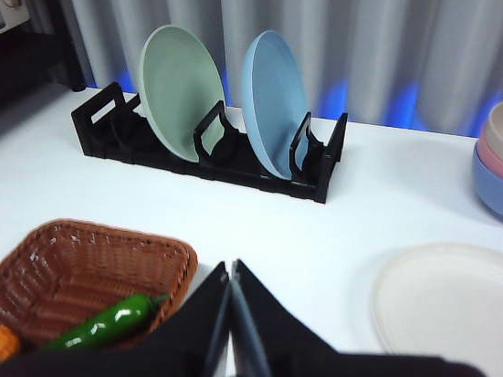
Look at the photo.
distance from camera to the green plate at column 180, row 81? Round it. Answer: 0.62 metres
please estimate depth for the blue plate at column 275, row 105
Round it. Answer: 0.59 metres
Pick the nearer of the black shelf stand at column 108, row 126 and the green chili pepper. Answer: the green chili pepper
